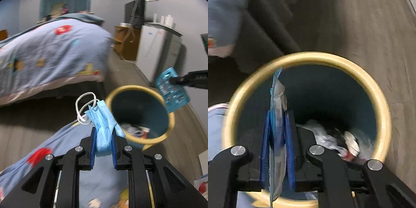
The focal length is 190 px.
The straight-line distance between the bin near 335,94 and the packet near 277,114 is 28.7 cm.
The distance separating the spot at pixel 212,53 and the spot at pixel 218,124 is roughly 13.7 cm.
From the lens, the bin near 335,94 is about 38.6 cm away.
